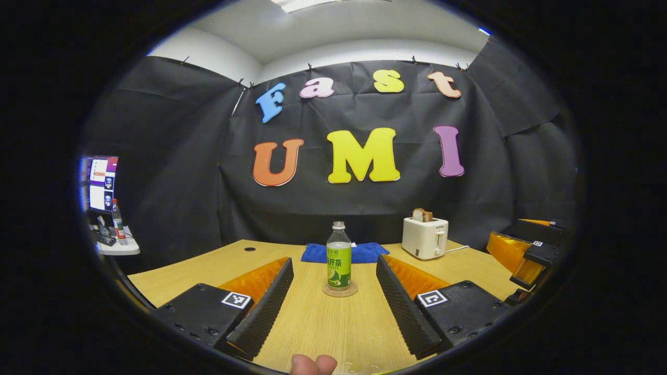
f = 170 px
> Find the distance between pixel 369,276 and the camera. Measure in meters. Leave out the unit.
0.411
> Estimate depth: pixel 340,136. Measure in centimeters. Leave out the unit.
76.8
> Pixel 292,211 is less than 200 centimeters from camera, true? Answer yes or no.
yes
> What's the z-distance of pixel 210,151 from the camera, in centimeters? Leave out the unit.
74.2
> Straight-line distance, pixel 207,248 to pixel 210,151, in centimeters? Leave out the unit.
62.5
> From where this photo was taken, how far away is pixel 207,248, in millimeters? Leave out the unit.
644
